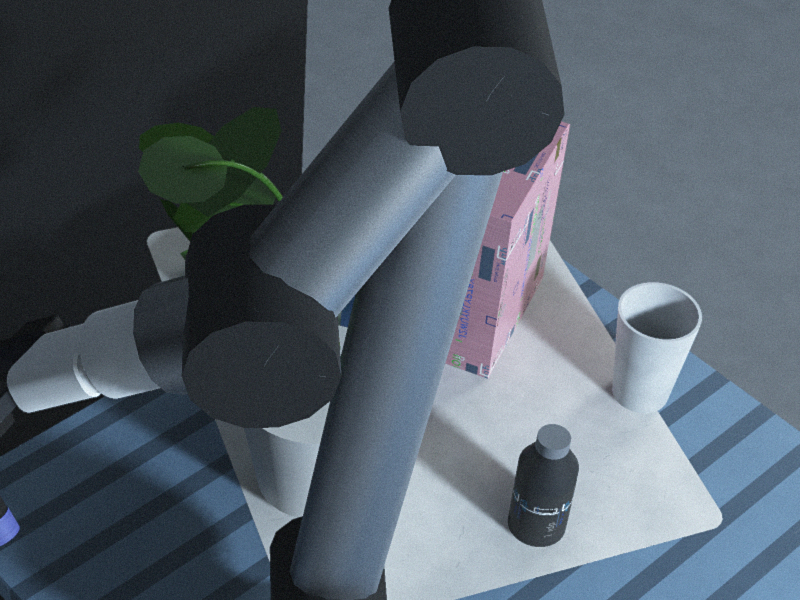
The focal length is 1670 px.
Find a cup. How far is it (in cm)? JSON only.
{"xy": [647, 357], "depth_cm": 158.7}
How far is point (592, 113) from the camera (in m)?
3.257
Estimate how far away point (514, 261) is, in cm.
160.0
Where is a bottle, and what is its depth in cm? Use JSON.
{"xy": [543, 488], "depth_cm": 146.8}
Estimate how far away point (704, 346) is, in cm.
281.8
